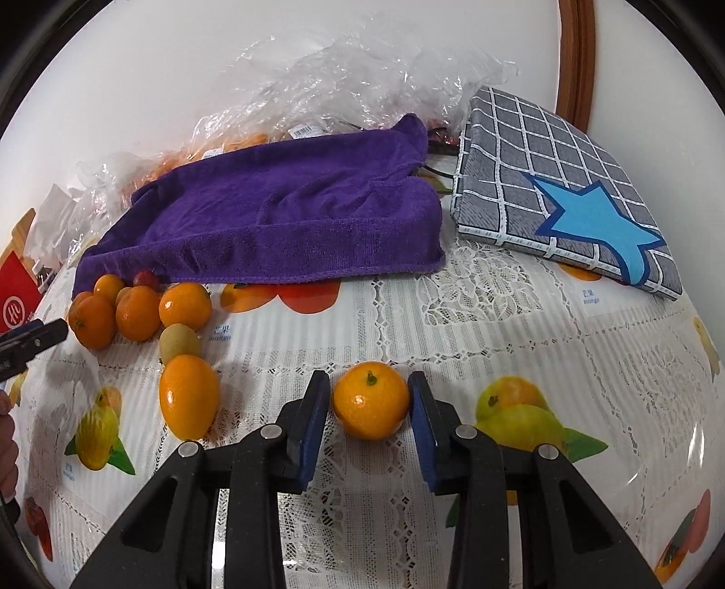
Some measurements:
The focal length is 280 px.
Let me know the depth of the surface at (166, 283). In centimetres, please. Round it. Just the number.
18
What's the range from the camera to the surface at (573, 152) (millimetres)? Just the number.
235
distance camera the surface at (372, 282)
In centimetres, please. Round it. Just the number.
17
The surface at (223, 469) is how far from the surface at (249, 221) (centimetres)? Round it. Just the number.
22
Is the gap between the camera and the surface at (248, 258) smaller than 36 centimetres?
Yes.
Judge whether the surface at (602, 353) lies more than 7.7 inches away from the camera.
No.
